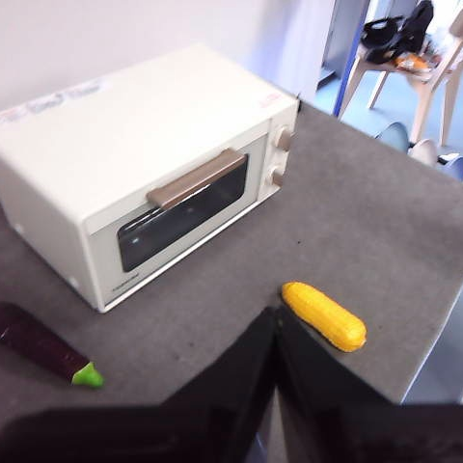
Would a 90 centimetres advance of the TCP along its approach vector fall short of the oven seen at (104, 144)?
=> nope
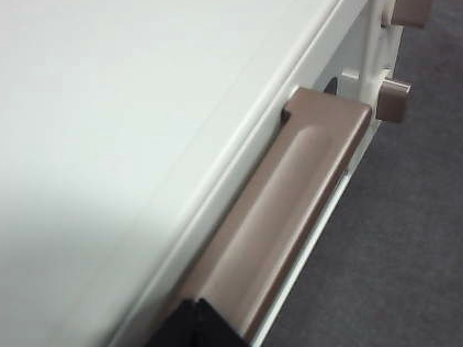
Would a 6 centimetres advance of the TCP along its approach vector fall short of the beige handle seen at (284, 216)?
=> nope
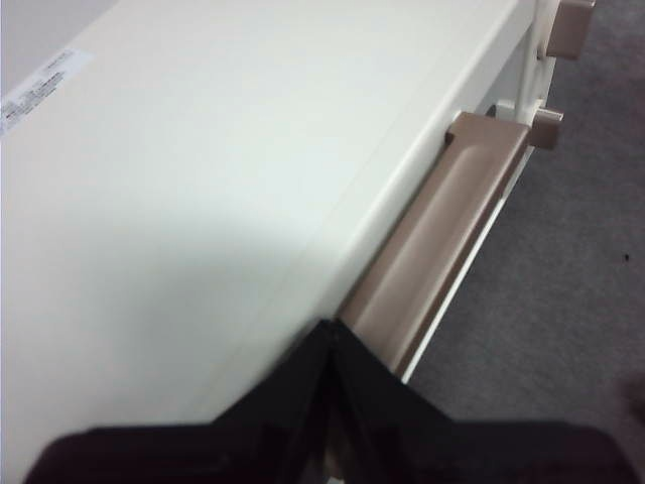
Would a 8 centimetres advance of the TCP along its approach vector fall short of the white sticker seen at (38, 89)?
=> yep
